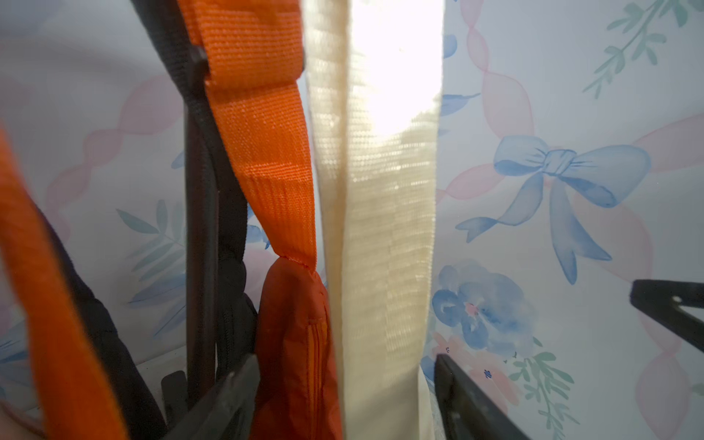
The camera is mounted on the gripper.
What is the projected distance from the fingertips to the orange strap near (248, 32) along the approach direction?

3.3cm

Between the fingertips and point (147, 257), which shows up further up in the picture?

point (147, 257)

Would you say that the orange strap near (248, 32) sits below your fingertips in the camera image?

no

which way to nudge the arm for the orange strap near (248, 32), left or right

left

